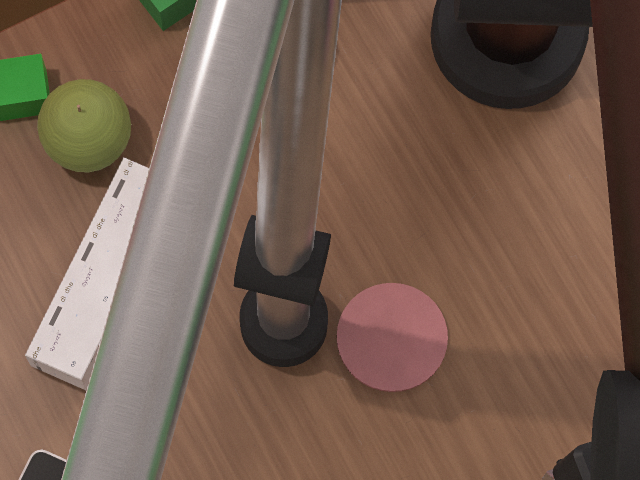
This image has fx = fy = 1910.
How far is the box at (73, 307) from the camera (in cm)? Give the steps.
True size ≈ 15.8 cm
Endpoints: (54, 376), (109, 186)
Size in the image = sqrt((109 - 54)^2 + (376 - 186)^2) = 198 px
Depth = focal length * true size / size in the image = 1910 * 15.8 / 198 = 152.4 cm
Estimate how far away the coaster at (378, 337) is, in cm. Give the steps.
True size ≈ 8.8 cm
Endpoints: (337, 337), (447, 337)
Size in the image = 447 - 337 = 110 px
Depth = focal length * true size / size in the image = 1910 * 8.8 / 110 = 152.8 cm
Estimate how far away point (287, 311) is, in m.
1.42
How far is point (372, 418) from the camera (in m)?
1.52
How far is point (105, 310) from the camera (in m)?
1.50
